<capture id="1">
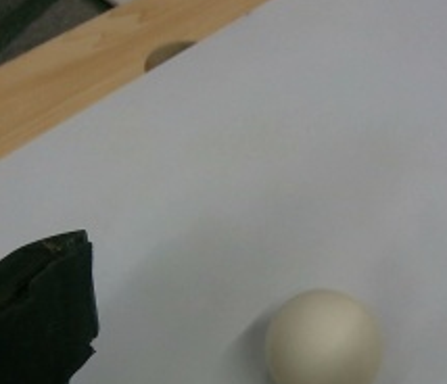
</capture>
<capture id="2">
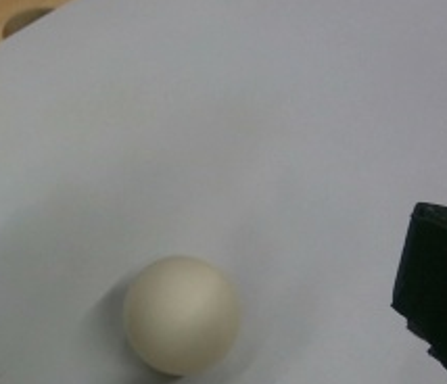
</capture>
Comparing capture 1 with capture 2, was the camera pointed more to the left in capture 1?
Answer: yes
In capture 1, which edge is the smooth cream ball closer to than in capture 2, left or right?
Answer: right
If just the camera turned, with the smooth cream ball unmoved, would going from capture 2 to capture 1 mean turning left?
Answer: yes
